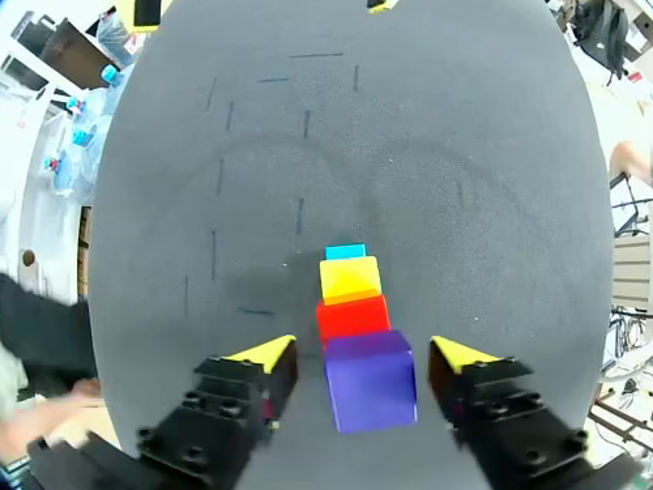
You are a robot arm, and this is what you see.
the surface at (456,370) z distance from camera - 74 mm.
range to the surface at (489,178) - 226 mm.
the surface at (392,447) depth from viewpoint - 219 mm.
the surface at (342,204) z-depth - 238 mm.
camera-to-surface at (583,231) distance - 210 mm.
